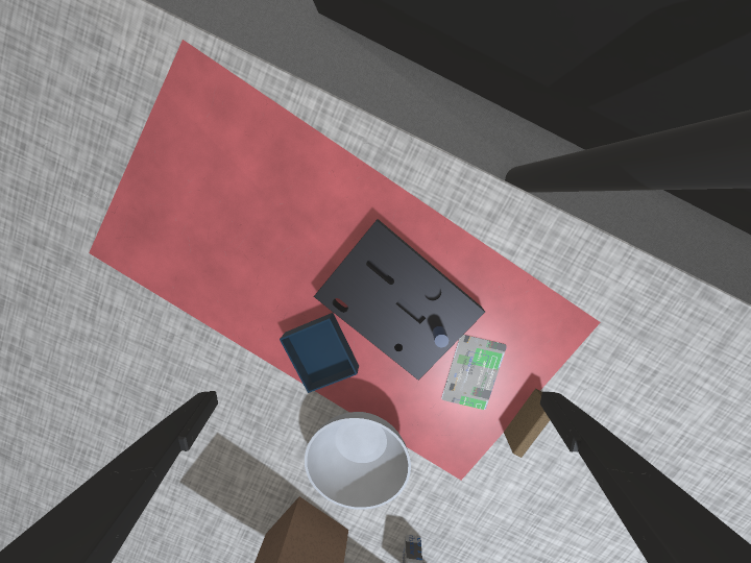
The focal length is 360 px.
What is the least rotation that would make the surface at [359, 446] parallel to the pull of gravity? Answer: 90°
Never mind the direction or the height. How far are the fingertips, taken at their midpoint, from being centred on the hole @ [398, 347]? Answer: 98 millimeters
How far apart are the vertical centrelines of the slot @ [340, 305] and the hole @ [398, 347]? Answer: 79 millimeters
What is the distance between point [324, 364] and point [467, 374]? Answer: 168 millimeters
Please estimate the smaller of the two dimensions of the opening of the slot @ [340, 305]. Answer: 10 millimeters
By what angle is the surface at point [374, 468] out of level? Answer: 43°
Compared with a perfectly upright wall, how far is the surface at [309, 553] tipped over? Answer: 0°
